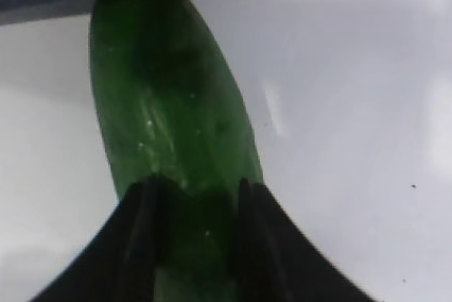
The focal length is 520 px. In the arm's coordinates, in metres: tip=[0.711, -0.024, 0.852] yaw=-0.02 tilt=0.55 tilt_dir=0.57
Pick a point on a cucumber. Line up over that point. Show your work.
Cucumber: pixel (167, 103)
Where the gripper would land: (194, 213)
Error right in the picture ≈ -0.009 m
Error up in the picture ≈ 0.027 m
Picture right, in the arm's axes = (cos(yaw), sin(yaw)) = (cos(-0.02), sin(-0.02)) = (1.000, -0.020)
Picture up, in the arm's axes = (-sin(yaw), cos(yaw)) = (0.020, 1.000)
Move = error right · picture right + error up · picture up = -0.009 · (1.000, -0.020) + 0.027 · (0.020, 1.000) = (-0.008, 0.027) m
Goal = tip + move = (0.711, -0.024) + (-0.008, 0.027) = (0.703, 0.003) m
Length of the move = √((-0.008)² + 0.027²) = 0.028 m
Lined up already (within 0.02 m)? 0.028 ≥ 0.02, so no
